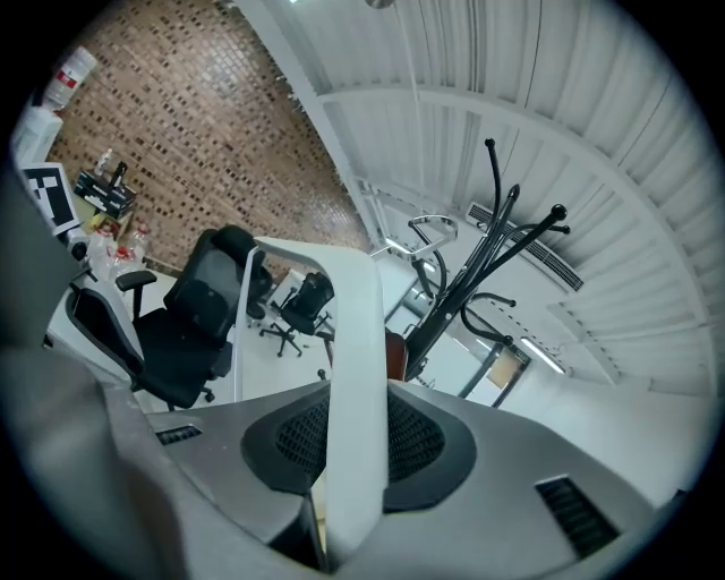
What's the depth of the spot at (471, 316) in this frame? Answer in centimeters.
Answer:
565 centimeters
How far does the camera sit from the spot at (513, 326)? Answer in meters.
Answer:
4.60 meters
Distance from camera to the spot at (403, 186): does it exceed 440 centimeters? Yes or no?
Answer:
no
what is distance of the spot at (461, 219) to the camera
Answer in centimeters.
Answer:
262 centimeters
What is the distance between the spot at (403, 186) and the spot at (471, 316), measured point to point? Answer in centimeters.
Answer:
505 centimeters
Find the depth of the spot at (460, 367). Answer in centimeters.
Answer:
533 centimeters
